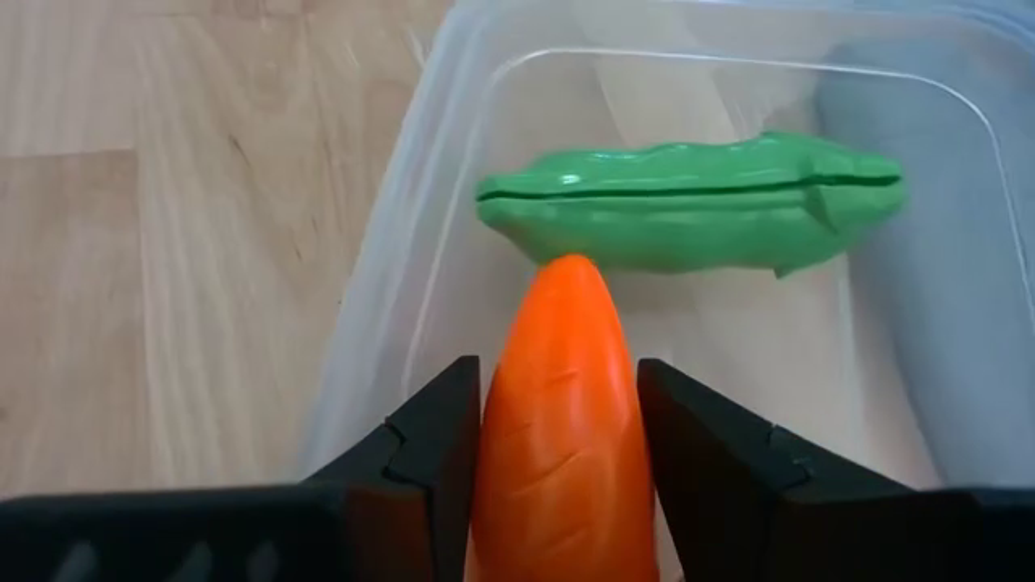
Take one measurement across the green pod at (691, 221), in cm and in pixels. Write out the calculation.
Actual size: about 3.0 cm
Edges: (691, 144), (691, 270)
Apparent size = 270 - 144 = 126 px
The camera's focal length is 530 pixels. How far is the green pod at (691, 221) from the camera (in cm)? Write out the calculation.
Distance = focal length * actual size / apparent size = 530 * 3.0 / 126 = 12.6 cm
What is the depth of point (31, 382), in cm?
10.5
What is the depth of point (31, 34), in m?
0.129
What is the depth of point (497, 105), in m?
0.156
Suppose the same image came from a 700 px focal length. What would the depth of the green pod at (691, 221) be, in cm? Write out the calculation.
Distance = focal length * actual size / apparent size = 700 * 3.0 / 126 = 16.7 cm
